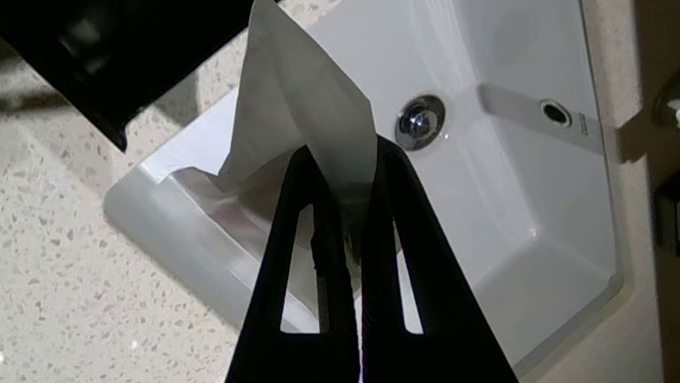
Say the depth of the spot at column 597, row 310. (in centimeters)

62.9

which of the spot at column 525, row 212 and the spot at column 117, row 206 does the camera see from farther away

spot at column 525, row 212

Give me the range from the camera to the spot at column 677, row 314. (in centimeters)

73.0

